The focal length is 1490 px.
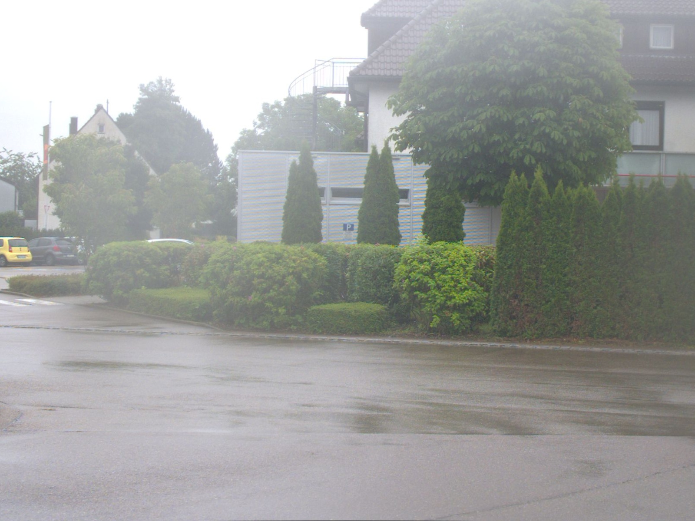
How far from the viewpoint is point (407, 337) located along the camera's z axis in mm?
27551

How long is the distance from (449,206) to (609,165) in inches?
327

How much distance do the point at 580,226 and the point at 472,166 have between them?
17.1ft

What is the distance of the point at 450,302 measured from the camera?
2723 centimetres

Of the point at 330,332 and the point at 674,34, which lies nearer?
the point at 330,332

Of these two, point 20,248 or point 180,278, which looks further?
point 20,248

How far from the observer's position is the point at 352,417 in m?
14.0

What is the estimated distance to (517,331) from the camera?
27066 mm

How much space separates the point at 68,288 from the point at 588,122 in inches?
578

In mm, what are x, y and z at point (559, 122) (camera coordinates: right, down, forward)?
(4319, -2797, 30383)

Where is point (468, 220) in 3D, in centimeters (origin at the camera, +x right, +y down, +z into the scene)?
(324, -106, 3982)

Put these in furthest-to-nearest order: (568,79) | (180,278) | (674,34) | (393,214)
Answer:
(674,34)
(393,214)
(180,278)
(568,79)

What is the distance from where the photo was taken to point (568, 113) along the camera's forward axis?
100ft

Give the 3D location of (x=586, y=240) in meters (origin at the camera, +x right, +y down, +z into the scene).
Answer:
(4.28, -0.35, 26.68)

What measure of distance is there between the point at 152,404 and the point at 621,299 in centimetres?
1333

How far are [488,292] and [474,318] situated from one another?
521 millimetres

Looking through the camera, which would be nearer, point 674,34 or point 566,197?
point 566,197

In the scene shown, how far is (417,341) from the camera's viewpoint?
86.9ft

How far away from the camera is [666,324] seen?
26.1 meters

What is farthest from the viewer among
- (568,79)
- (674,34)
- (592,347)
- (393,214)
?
(674,34)

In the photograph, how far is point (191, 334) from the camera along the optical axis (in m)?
28.0

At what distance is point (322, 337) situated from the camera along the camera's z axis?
2714 centimetres

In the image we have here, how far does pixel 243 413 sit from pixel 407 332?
47.6ft
